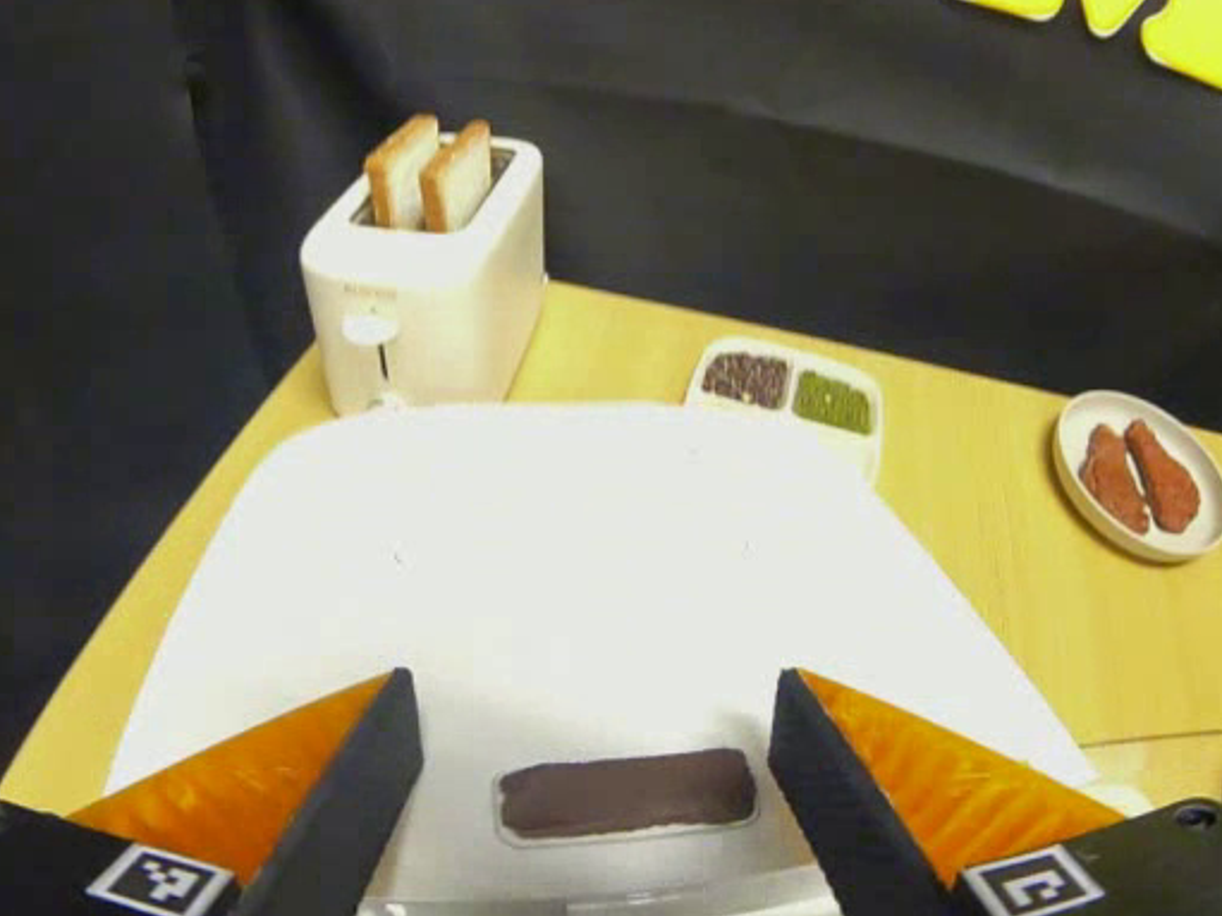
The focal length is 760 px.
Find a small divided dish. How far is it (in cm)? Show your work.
Location: (771, 376)
Edge pixels: (701, 357), (880, 432)
Span in pixels = √((880 - 701)² + (432 - 357)²) = 194 px
Real span ≈ 15.3 cm
Depth = focal length × real span / span in pixels = 760 × 15.3 / 194 = 59.9 cm
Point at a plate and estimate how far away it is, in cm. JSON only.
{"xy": [1110, 407], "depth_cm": 58.7}
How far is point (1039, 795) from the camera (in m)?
0.09
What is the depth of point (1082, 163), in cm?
57.7
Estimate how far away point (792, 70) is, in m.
0.58
